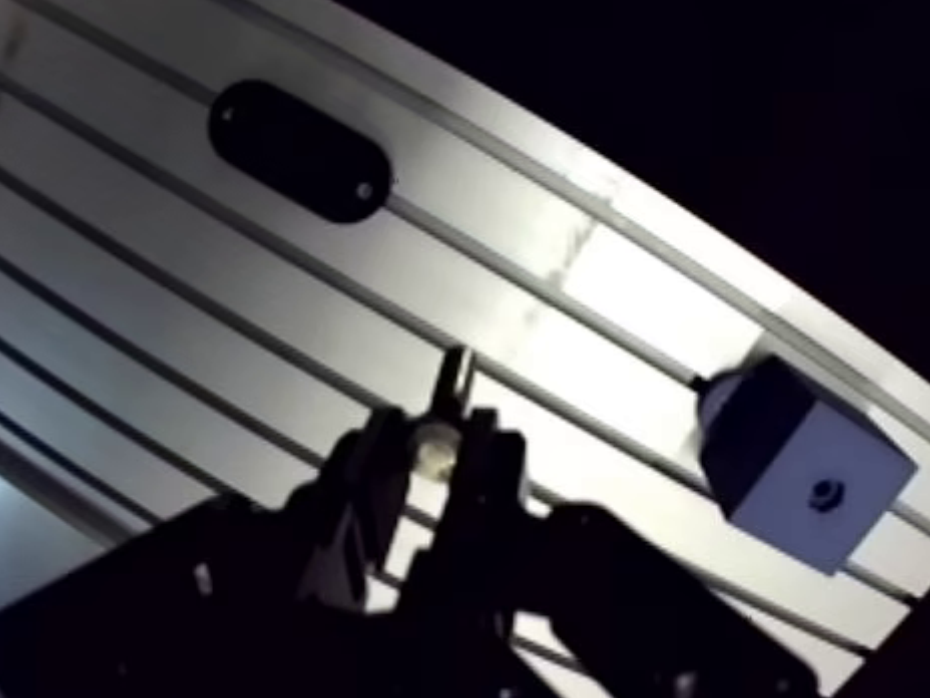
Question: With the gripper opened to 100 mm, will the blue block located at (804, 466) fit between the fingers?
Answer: yes

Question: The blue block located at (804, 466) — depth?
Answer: The camera is 355 mm from the blue block located at (804, 466).

